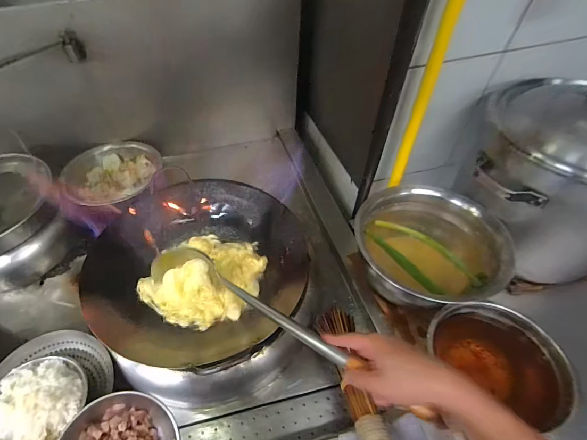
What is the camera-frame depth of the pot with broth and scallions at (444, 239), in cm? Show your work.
Opposite edges: (357, 246), (513, 246)
True size across the view: about 33.2 cm
Apparent size = 513 - 357 = 156 px
Focal length: about 320 px
Depth = focal length * true size / apparent size = 320 * 33.2 / 156 = 68.1 cm
